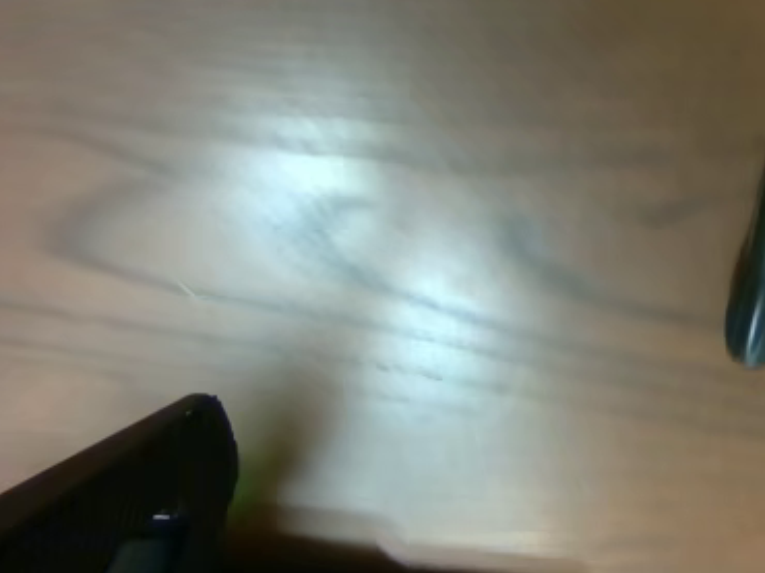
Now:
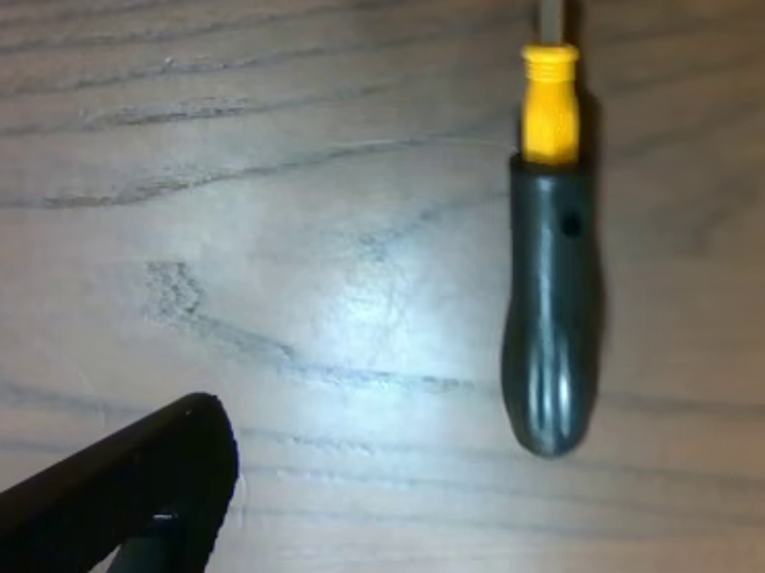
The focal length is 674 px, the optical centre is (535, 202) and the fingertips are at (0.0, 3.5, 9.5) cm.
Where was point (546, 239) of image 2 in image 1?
out of view
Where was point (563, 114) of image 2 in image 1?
out of view
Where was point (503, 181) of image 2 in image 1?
[750, 184]
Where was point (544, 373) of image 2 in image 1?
[764, 313]
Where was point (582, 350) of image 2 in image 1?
out of view
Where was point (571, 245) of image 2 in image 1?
out of view
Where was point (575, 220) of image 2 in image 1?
out of view
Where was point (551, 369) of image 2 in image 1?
out of view
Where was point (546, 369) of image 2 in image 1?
out of view
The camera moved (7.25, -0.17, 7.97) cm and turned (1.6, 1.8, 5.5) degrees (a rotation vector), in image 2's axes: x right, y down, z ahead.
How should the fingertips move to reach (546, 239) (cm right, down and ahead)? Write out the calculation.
Same point in image 1: out of view, so can't triangulate
Depth: about 14.0 cm
Right of the camera = (x - centre x) * depth / focal length = (546 - 535) * 14.0 / 674 = 0.2 cm
Down from the camera = (y - centre y) * depth / focal length = (239 - 202) * 14.0 / 674 = 0.8 cm
Offset = (right, down, depth) - fingertips = (0.2, 0.8, 14.0) - (0.0, 3.5, 9.5) = (0.2, -2.7, 4.5) cm
If I closed now, would that point be between the fingertips? no
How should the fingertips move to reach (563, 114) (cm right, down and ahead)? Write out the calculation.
Same point in image 1: out of view, so can't triangulate
Depth: about 13.5 cm
Right of the camera = (x - centre x) * depth / focal length = (563 - 535) * 13.5 / 674 = 0.6 cm
Down from the camera = (y - centre y) * depth / focal length = (114 - 202) * 13.5 / 674 = -1.8 cm
Offset = (right, down, depth) - fingertips = (0.6, -1.8, 13.5) - (0.0, 3.5, 9.5) = (0.6, -5.3, 4.0) cm
If I closed now, would that point be between the fingertips? no
